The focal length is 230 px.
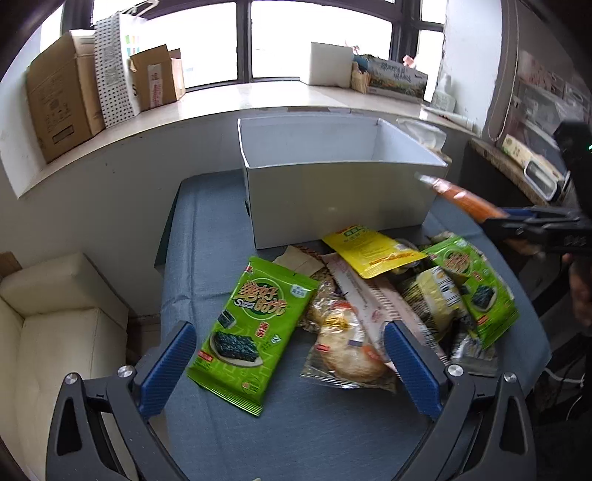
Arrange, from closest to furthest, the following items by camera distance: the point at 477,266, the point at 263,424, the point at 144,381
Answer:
the point at 144,381, the point at 263,424, the point at 477,266

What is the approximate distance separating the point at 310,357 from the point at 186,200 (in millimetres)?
345

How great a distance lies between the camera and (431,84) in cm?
62.3

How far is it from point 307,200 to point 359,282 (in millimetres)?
111

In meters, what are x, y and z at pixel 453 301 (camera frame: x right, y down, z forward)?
(0.152, 0.042, 0.173)

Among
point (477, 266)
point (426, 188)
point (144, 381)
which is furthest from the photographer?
point (426, 188)

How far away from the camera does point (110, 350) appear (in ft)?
1.664

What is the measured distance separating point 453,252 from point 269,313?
9.20 inches

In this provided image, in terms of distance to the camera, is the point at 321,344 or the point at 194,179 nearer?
the point at 321,344

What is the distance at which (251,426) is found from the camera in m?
0.163

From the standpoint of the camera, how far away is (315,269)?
265 millimetres

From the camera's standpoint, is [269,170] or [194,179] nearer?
[269,170]

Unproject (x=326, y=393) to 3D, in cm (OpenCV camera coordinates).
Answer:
(3.3, 13.0, 18.7)

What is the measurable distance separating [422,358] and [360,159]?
0.461 meters

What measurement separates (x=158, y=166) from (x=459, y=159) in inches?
34.41

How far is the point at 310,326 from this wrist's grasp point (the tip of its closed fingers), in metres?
0.098

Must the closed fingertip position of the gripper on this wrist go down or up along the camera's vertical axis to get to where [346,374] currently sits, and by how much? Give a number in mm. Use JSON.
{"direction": "down", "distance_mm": 65}

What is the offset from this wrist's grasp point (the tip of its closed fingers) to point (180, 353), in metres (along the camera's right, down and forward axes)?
(-0.051, 0.010, -0.042)

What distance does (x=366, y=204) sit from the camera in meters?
0.283

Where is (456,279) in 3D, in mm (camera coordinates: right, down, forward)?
(168, 24, 189)

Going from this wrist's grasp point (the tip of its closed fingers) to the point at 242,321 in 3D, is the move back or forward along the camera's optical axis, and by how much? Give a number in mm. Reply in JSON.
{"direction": "forward", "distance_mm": 78}

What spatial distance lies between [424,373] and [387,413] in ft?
0.508

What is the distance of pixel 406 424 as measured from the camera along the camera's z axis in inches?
6.23

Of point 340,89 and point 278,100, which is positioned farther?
point 340,89

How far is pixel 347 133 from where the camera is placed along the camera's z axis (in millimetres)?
398

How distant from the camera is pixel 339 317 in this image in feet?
0.667

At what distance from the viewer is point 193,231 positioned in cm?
32.1
